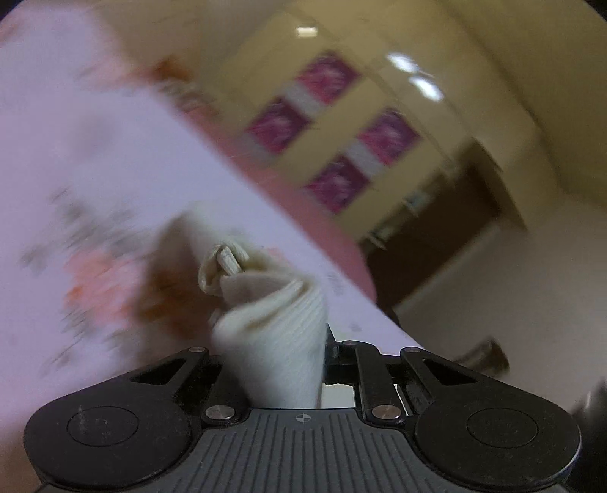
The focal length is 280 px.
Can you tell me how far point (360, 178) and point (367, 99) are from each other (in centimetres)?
71.2

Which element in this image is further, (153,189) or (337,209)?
(337,209)

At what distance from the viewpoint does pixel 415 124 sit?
2.154 m

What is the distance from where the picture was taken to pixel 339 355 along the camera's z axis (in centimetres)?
10.3

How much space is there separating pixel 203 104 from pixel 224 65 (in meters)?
0.432

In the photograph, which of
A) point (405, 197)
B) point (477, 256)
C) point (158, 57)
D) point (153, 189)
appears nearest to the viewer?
point (153, 189)

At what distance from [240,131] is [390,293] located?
2.513 m

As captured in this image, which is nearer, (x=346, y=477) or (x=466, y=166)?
(x=346, y=477)

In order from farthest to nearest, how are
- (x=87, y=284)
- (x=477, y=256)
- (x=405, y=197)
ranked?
(x=477, y=256) → (x=405, y=197) → (x=87, y=284)

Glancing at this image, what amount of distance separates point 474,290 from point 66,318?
3352mm

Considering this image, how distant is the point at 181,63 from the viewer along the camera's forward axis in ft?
4.493

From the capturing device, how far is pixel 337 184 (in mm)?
2422

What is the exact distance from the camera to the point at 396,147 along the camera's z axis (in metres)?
2.261

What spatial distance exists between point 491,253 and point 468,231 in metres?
0.398

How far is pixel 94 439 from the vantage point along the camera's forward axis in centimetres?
4.3

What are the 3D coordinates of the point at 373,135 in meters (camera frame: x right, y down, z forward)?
(0.561, -1.130, 2.221)

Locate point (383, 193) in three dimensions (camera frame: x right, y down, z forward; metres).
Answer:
(0.685, -0.670, 2.460)

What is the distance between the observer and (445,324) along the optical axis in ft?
9.380

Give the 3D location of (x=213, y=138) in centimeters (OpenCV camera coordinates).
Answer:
(-57.9, -78.5, 153.8)

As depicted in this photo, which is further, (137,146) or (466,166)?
(466,166)

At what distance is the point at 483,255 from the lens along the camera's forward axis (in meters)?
2.960

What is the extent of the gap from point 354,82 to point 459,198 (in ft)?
5.812

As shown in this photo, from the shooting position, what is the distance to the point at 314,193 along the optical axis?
8.068 feet
